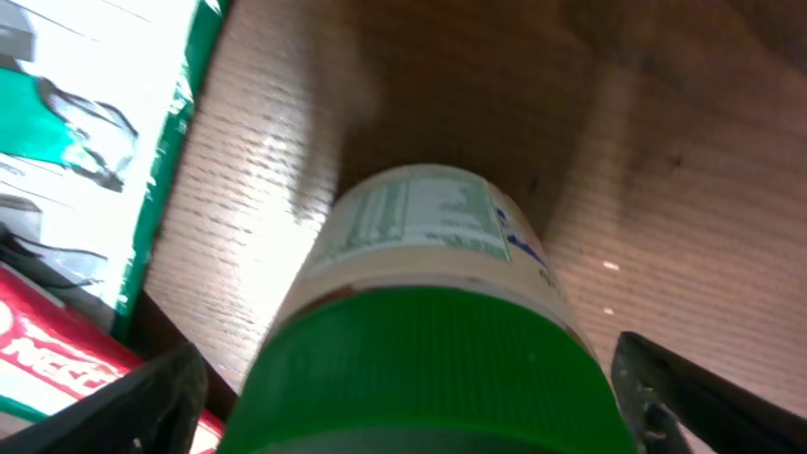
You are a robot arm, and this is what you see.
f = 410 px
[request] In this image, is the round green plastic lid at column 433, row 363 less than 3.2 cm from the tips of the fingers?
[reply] no
